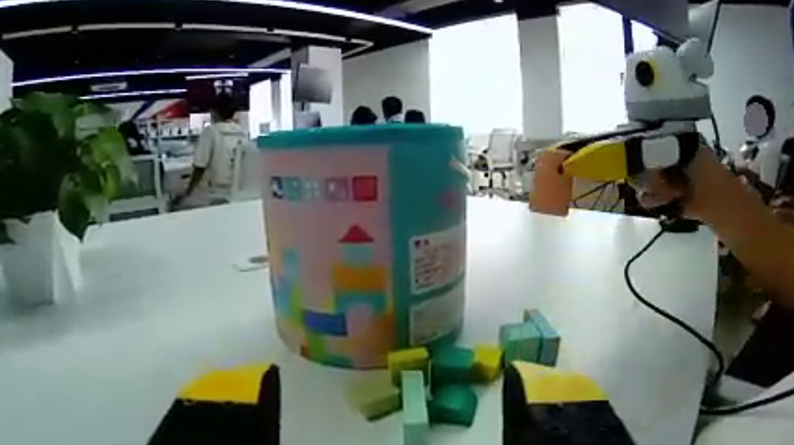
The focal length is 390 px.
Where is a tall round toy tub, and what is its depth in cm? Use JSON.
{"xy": [366, 202], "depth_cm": 29.1}
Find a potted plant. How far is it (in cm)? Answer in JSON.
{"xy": [47, 174], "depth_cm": 35.7}
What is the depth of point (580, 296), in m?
0.427
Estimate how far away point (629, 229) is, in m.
0.700
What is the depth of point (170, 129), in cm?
571.3
